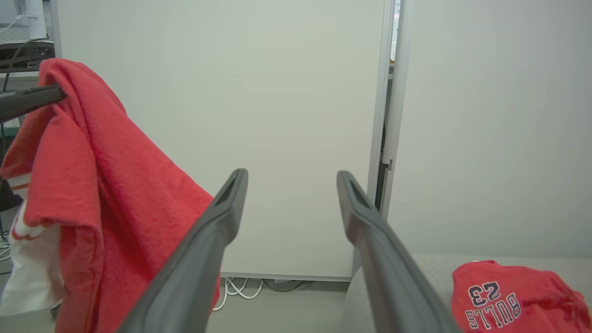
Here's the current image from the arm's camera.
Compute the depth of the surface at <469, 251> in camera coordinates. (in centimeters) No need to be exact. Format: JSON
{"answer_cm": 76}
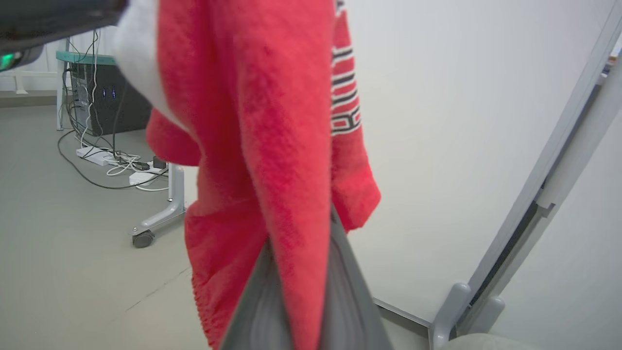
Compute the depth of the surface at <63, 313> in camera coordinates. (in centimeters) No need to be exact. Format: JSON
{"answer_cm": 55}
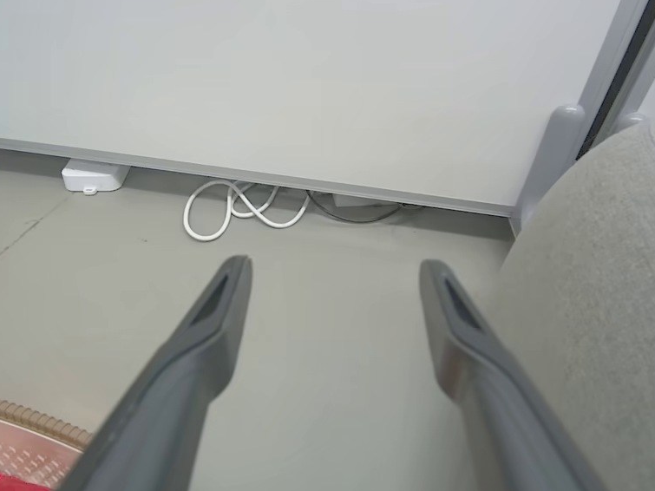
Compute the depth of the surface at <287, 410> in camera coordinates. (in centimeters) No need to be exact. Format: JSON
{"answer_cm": 46}
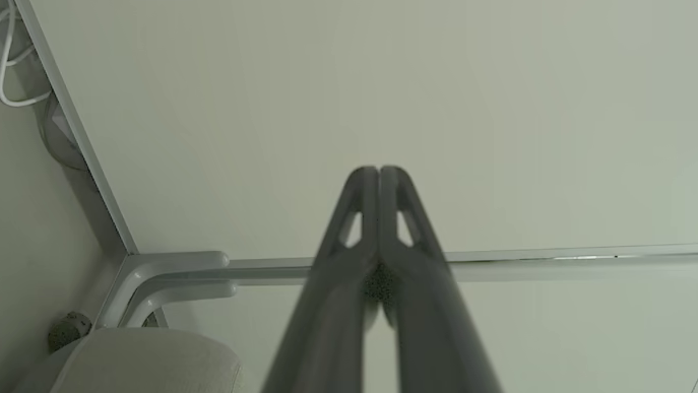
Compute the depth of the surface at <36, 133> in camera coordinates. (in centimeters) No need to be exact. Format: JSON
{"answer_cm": 81}
